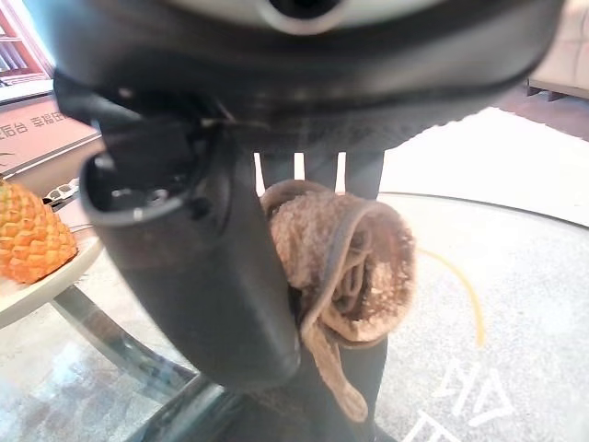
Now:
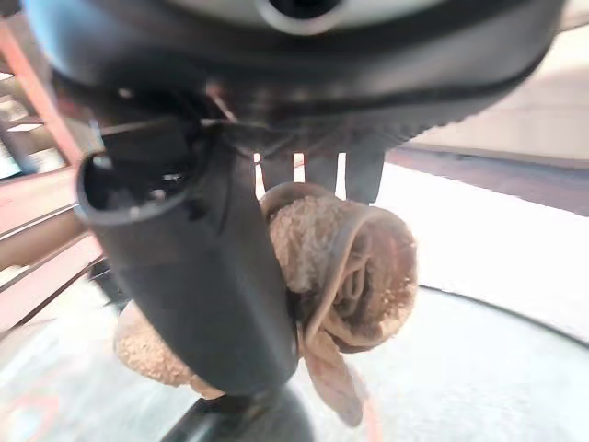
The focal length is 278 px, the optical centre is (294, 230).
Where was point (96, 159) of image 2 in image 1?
on the gripper
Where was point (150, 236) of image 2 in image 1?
on the gripper
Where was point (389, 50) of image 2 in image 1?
on the gripper
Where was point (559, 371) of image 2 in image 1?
out of view
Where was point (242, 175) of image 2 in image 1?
on the gripper
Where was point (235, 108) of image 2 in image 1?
on the gripper
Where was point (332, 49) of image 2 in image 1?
on the gripper
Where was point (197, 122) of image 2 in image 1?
on the gripper
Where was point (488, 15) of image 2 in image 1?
on the gripper
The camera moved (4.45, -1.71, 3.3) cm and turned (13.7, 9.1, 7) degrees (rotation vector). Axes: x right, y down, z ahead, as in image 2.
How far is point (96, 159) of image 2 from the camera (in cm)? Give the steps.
Match in image 1: it moves with the camera, so can't triangulate
Estimated depth ≈ 6.0 cm
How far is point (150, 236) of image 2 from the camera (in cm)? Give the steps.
Match in image 1: it moves with the camera, so can't triangulate
Estimated depth ≈ 5.9 cm
